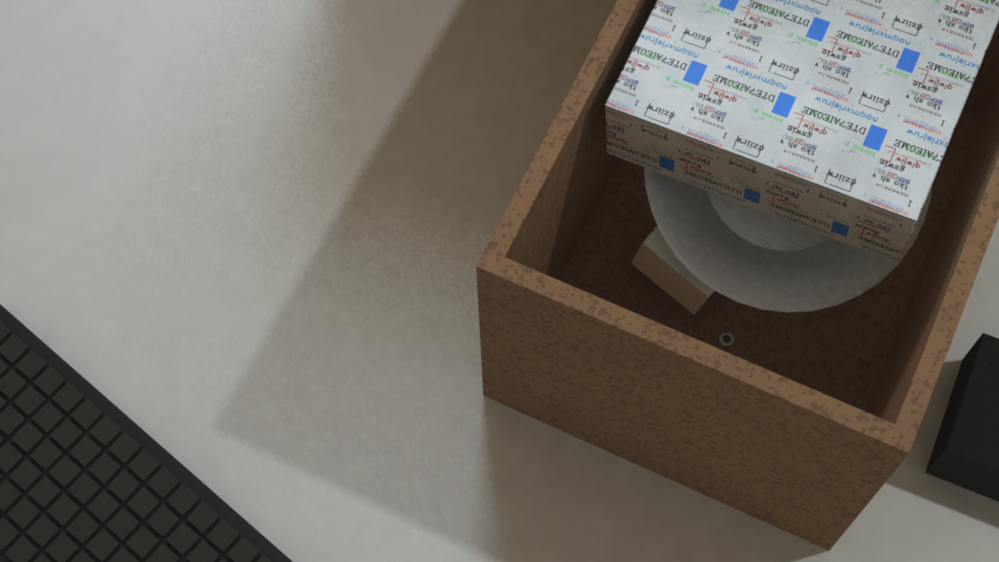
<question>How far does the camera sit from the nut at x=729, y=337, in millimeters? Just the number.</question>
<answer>1049</answer>
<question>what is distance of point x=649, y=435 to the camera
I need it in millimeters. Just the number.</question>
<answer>952</answer>
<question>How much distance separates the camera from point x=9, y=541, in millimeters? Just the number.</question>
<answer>981</answer>
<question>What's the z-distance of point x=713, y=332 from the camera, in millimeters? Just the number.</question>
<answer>1053</answer>
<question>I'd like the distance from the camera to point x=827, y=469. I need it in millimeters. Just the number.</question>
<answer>864</answer>
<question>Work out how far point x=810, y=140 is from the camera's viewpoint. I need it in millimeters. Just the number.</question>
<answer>867</answer>
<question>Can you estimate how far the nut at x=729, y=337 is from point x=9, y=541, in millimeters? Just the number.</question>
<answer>515</answer>
